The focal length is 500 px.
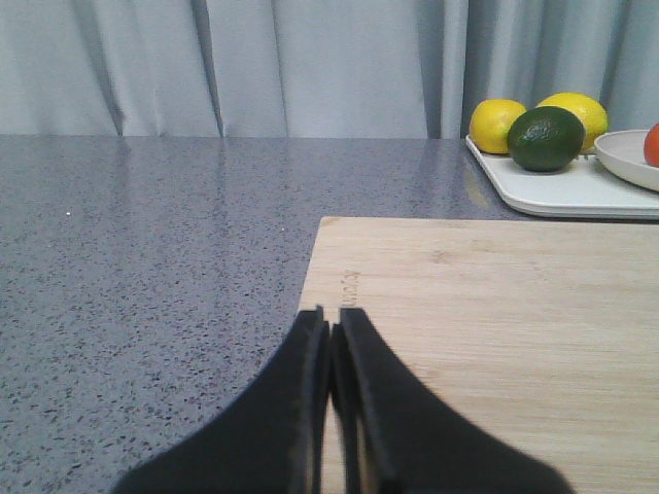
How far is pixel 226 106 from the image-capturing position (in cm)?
67.0

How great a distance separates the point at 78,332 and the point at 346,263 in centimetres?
15.3

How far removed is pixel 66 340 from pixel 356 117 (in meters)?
0.490

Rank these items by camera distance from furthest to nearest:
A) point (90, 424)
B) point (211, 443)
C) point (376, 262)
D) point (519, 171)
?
point (519, 171) > point (376, 262) > point (90, 424) > point (211, 443)

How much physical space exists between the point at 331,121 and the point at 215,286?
1.357ft

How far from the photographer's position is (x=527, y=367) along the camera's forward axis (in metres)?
0.221

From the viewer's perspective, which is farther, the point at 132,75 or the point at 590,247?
the point at 132,75

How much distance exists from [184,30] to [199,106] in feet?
0.308

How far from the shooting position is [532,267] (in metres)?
0.305

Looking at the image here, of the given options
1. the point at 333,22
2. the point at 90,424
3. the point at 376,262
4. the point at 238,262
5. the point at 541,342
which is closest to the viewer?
the point at 90,424

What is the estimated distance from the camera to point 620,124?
0.692m

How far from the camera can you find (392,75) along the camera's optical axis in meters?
0.651

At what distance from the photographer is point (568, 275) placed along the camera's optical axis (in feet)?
0.967

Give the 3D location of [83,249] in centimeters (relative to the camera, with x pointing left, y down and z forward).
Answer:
(17.7, 1.8, 36.6)

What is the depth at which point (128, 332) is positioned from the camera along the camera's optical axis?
0.270m

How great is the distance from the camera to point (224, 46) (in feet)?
2.086

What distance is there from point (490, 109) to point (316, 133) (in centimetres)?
23.2

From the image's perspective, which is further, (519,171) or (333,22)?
(333,22)

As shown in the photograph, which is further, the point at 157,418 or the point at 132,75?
the point at 132,75

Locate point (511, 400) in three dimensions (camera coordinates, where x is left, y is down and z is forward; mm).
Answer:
(-72, 71, 203)

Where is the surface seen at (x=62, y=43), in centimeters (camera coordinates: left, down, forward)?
(33.9, -22.8, 64.4)

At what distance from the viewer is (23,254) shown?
0.359 m

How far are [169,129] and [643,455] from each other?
2.096 feet
